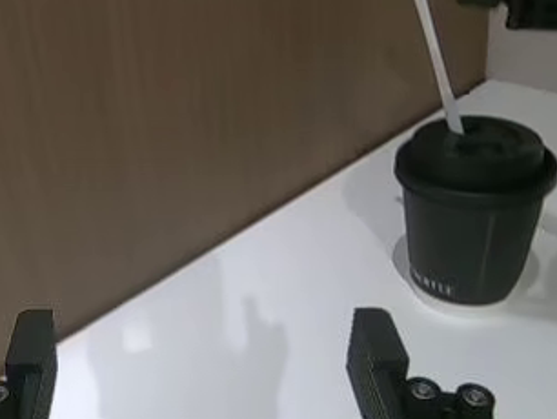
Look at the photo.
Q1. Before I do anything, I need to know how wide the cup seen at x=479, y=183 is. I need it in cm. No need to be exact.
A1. Looks like 7 cm.

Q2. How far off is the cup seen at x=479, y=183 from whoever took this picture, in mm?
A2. Its depth is about 384 mm.

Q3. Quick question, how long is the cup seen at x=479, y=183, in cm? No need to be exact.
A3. I make the cup seen at x=479, y=183 about 11 cm.

